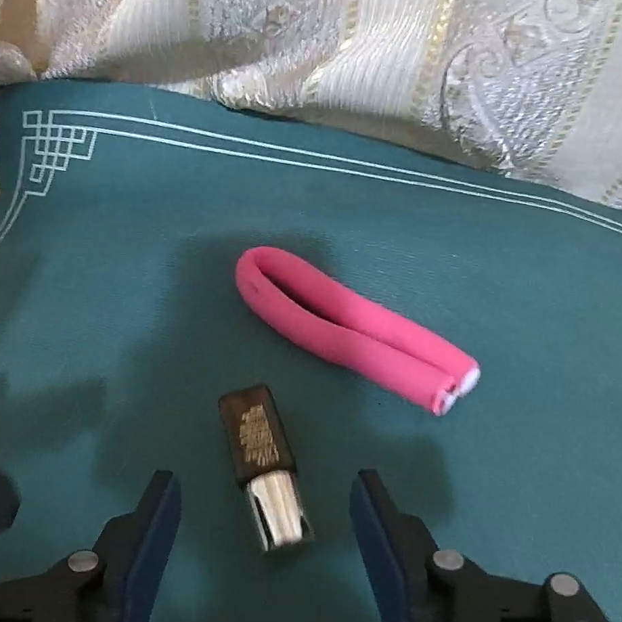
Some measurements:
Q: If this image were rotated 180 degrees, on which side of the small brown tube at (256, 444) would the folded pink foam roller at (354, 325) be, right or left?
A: left
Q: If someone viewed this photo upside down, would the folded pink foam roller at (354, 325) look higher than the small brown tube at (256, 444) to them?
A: no
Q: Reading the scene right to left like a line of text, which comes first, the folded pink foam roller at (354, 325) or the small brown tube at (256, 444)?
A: the folded pink foam roller
